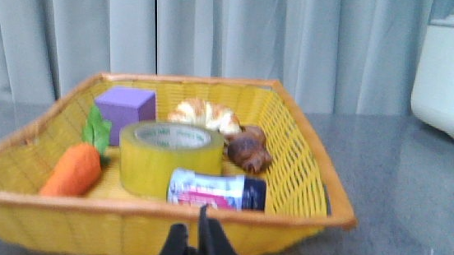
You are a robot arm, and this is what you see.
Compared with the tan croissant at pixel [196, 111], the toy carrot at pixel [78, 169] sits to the left in the photo.
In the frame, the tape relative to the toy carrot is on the right.
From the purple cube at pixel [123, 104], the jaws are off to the right as seen in the photo.
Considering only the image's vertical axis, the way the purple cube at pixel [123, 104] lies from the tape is up.
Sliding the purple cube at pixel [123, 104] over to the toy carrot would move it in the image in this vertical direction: down.
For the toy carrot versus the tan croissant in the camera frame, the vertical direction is down.
